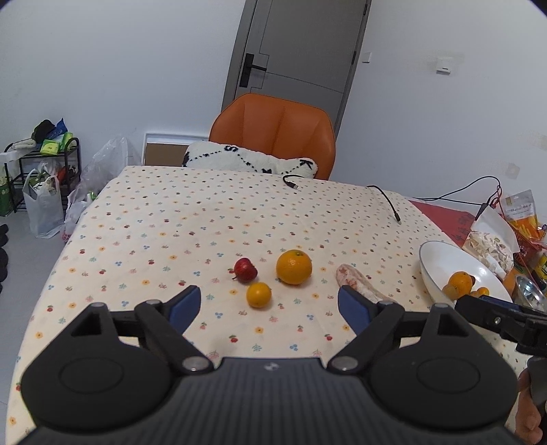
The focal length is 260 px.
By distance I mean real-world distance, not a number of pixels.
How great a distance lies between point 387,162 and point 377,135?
20.3cm

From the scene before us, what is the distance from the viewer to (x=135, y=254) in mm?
258

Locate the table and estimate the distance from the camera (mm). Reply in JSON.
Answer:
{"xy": [144, 219], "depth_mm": 318}

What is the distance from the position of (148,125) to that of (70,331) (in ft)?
5.667

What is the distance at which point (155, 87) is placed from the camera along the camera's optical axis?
1.325m

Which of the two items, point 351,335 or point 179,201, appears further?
point 179,201

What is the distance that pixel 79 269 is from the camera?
0.212m

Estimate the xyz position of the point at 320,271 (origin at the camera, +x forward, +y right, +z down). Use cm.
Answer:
(30.7, 6.1, 5.3)

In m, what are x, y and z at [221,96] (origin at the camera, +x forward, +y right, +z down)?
(1.491, -0.328, -0.864)

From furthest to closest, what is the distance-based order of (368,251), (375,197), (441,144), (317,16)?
(317,16), (441,144), (375,197), (368,251)

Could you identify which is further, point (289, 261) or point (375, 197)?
point (375, 197)

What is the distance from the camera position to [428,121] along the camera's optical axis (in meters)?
1.018

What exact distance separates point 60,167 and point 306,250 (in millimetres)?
1756

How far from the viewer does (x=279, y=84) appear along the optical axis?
1.530m

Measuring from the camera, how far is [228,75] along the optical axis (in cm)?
141.2

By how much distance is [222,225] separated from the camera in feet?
1.148

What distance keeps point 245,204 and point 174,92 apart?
1408mm

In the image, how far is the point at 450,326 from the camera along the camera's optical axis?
75 millimetres
